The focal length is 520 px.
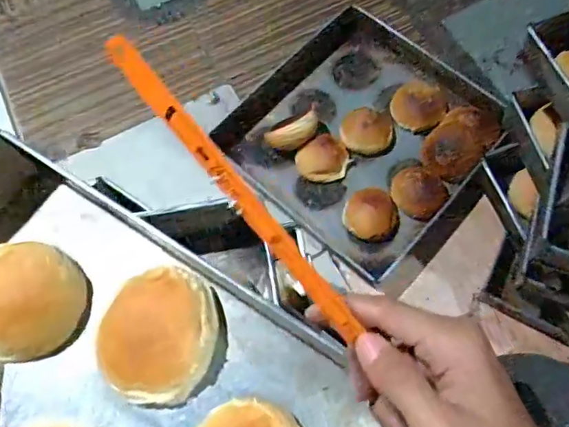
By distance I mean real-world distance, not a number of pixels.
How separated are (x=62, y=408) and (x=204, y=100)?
0.733 m

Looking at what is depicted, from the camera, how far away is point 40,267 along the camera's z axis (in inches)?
18.03

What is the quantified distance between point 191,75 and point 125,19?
0.216 m

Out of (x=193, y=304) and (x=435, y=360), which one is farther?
(x=193, y=304)

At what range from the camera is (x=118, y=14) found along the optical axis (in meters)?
1.160

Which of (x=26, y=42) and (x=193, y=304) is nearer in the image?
(x=193, y=304)

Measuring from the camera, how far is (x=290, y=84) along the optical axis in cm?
103.4

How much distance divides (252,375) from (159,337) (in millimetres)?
82

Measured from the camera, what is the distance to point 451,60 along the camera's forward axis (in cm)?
113.6

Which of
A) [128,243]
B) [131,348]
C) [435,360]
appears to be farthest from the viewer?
[128,243]

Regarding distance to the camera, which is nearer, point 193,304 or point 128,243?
point 193,304

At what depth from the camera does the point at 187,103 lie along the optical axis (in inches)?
42.92

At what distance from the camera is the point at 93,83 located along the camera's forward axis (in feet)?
3.566

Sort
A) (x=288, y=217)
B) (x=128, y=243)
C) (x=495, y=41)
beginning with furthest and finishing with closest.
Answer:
(x=495, y=41)
(x=288, y=217)
(x=128, y=243)

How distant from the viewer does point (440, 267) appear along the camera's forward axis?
2.929 feet

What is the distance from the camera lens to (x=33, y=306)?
448 mm

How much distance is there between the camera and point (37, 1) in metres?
1.214

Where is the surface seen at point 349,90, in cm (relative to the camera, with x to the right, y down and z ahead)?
(13.2, -25.0, 103.7)

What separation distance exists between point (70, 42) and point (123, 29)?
0.379 feet

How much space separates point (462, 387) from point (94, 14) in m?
1.174

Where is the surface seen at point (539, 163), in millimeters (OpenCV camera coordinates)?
(353, -68, 689)

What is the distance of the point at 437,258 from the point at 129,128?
66.8cm

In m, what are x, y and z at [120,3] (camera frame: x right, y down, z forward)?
(-0.363, -0.468, 1.169)
